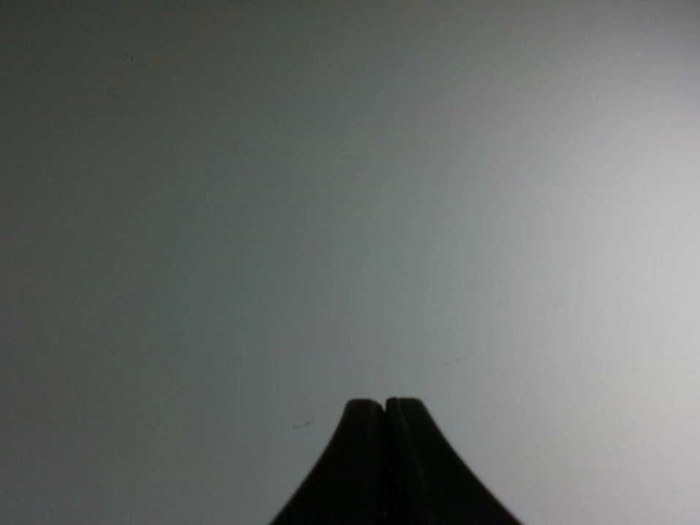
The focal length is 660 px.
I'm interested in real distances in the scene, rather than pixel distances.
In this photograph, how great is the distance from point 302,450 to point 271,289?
0.092 meters

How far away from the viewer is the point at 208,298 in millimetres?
375

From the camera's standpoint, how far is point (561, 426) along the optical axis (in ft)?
1.275

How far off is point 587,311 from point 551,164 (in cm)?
9.8

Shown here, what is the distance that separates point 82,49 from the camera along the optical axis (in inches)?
15.90

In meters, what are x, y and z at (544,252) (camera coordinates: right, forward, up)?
(0.122, 0.414, 0.006)

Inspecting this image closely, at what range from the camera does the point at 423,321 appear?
15.39 inches

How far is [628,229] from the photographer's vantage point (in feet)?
1.400

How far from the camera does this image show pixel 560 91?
1.462 ft

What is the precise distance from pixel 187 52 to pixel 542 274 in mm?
259

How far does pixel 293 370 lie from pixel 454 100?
0.203m

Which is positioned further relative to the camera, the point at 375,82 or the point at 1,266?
the point at 375,82

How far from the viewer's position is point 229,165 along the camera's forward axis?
397 millimetres

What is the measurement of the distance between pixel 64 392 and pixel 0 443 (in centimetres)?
3.8

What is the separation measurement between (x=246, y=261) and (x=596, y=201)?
0.749ft

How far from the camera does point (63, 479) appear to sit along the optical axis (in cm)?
34.2

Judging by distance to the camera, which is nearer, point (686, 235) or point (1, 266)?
point (1, 266)

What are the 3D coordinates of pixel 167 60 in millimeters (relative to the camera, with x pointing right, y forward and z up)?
(-111, 409, 123)

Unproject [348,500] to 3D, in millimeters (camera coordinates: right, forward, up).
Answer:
(0, 81, -29)

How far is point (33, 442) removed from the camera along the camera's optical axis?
0.344m
